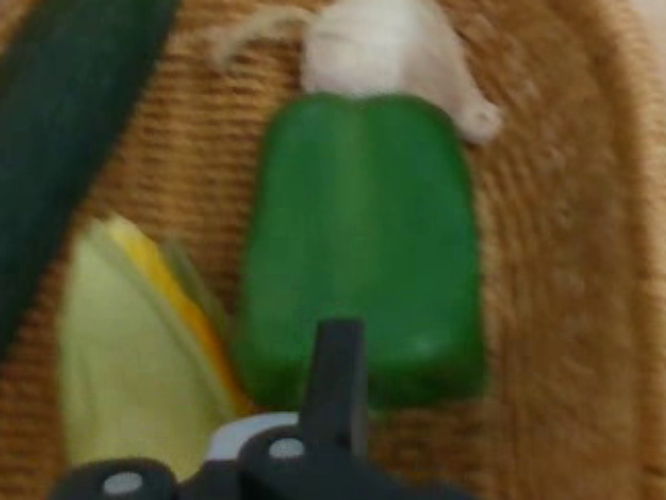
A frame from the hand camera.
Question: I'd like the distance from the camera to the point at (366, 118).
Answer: The point at (366, 118) sits about 12.0 inches away.

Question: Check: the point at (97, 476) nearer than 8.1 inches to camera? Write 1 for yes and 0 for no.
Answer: 1

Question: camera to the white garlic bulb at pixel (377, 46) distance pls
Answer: Approximately 12.6 inches.

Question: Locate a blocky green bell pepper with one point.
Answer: (362, 245)

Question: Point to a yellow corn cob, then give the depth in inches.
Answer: (130, 350), 12.1 inches

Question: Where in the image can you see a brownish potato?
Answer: This image doesn't seem to have a brownish potato in it.

